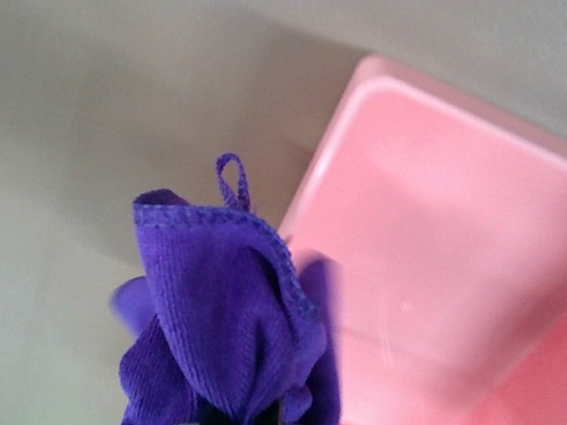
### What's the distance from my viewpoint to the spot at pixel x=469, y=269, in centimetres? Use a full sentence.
Along the camera's viewing axis, the spot at pixel x=469, y=269 is 34 centimeters out.

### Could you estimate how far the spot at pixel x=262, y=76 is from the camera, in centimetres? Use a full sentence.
The camera depth at the spot at pixel x=262, y=76 is 29 centimeters.

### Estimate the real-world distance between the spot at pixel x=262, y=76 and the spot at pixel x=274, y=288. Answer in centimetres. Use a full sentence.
The spot at pixel x=262, y=76 and the spot at pixel x=274, y=288 are 19 centimeters apart.

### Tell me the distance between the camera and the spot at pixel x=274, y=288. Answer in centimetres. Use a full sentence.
Relative to the camera, the spot at pixel x=274, y=288 sits at a depth of 14 centimeters.

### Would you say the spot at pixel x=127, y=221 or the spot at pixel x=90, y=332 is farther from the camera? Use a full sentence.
Checking the spot at pixel x=127, y=221 against the spot at pixel x=90, y=332, the farther from the camera turns out to be the spot at pixel x=90, y=332.

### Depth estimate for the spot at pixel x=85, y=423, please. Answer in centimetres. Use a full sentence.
The image puts the spot at pixel x=85, y=423 at a depth of 49 centimeters.

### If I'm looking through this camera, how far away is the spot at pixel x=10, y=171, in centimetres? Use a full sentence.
Relative to the camera, the spot at pixel x=10, y=171 sits at a depth of 34 centimeters.

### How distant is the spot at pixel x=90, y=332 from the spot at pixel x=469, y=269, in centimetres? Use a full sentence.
The estimated distance from the spot at pixel x=90, y=332 to the spot at pixel x=469, y=269 is 32 centimeters.

